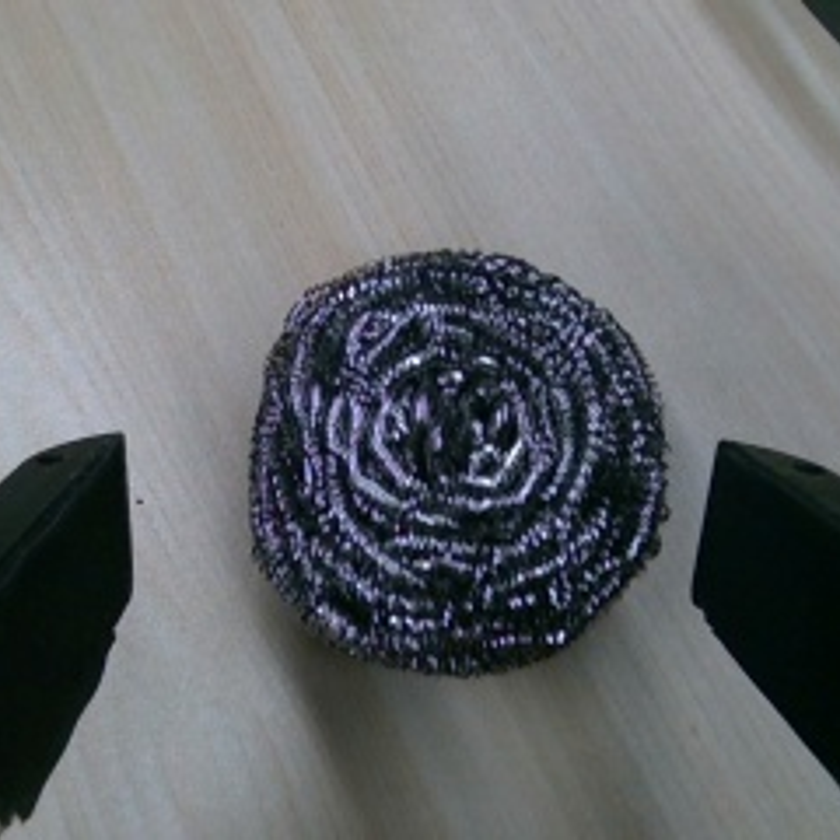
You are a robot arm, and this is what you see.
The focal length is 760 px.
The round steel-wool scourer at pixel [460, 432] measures 5 cm across.
